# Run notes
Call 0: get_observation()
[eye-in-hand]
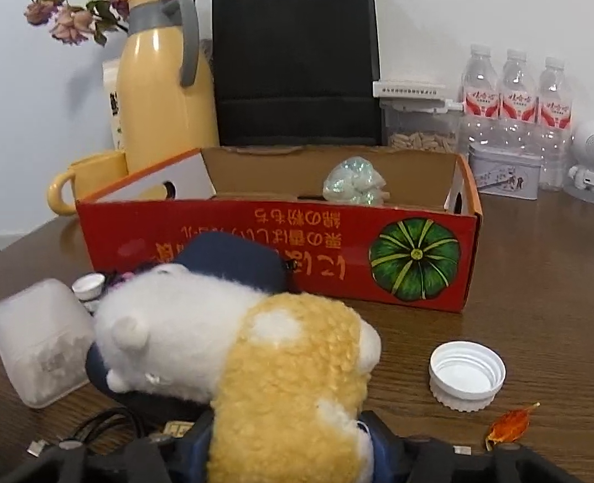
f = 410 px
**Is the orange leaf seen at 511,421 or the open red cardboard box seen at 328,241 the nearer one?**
The orange leaf

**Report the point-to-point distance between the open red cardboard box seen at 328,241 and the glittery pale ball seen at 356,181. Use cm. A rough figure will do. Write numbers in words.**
Sixteen centimetres

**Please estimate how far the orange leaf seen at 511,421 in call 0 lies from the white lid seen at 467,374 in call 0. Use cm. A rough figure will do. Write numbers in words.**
Three centimetres

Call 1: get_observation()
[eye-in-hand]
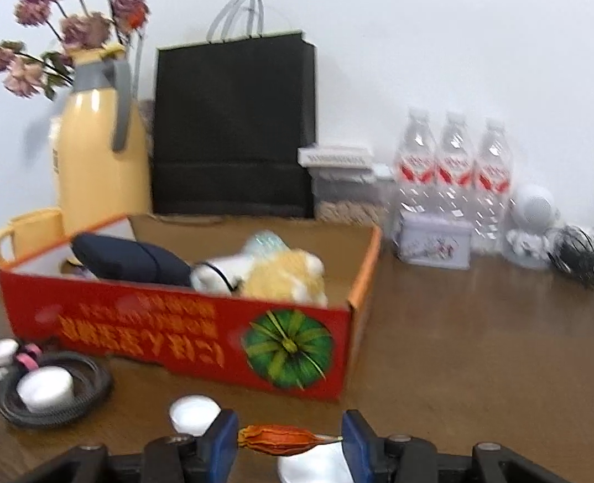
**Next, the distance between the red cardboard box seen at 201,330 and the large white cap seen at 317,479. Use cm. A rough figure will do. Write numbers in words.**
Thirteen centimetres

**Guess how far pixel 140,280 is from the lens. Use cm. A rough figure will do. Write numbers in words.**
Thirty-seven centimetres

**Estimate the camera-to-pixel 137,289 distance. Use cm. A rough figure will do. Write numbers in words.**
Twenty-seven centimetres

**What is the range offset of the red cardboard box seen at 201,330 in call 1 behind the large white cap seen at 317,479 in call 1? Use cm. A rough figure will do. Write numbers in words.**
Nine centimetres

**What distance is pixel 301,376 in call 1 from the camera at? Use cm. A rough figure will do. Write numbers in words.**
Twenty-six centimetres

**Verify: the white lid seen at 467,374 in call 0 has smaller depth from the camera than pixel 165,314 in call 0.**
No

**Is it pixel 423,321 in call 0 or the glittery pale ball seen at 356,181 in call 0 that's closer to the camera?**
Pixel 423,321 in call 0

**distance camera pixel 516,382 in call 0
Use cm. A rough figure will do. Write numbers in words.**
Twenty centimetres

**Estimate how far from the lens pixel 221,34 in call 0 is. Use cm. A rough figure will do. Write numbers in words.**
Sixty centimetres

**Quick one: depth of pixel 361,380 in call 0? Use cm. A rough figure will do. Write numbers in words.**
Thirteen centimetres

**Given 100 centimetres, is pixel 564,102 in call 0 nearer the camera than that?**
Yes

